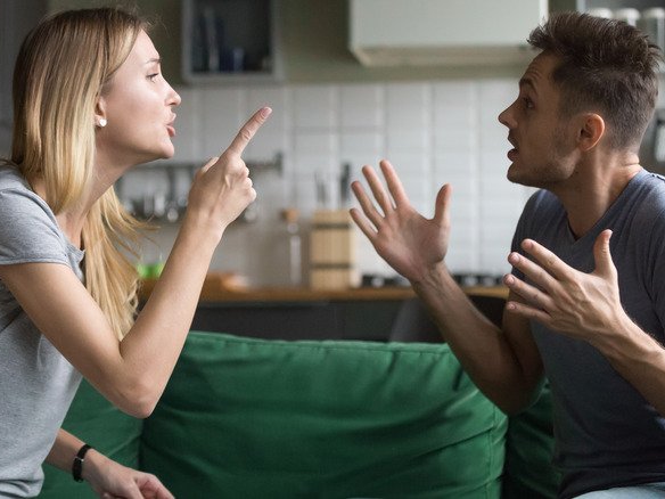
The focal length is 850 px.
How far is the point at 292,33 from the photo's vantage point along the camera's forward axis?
472 centimetres

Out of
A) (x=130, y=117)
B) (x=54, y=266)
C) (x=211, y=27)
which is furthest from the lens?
(x=211, y=27)

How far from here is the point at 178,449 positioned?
70.8 inches

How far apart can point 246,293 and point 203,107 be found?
4.22ft

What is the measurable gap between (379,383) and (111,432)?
0.57 m

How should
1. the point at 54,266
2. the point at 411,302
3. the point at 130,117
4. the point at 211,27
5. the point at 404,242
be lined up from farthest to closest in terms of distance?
the point at 211,27 > the point at 411,302 > the point at 404,242 > the point at 130,117 > the point at 54,266

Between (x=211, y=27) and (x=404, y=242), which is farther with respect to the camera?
(x=211, y=27)

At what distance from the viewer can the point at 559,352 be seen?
1.49 m

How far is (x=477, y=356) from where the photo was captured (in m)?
1.61

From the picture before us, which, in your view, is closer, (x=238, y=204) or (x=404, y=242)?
(x=238, y=204)

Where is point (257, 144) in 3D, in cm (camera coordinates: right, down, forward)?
(-41, -58, 470)

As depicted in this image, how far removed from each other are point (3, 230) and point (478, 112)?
12.0 feet

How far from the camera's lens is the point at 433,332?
2.50 m

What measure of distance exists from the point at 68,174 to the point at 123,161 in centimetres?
15

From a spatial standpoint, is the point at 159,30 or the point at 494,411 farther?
the point at 159,30

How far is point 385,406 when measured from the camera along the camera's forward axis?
1720 mm

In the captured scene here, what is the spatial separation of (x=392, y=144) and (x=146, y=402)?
3.55m

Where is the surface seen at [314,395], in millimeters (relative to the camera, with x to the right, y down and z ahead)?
(-36, 301, 1753)

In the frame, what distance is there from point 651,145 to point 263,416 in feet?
10.7

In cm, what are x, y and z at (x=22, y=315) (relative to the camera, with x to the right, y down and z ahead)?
(-48, 10, 133)

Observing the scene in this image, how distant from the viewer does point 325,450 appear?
1.72 metres

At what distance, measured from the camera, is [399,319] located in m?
2.58

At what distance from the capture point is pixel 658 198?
1394 millimetres
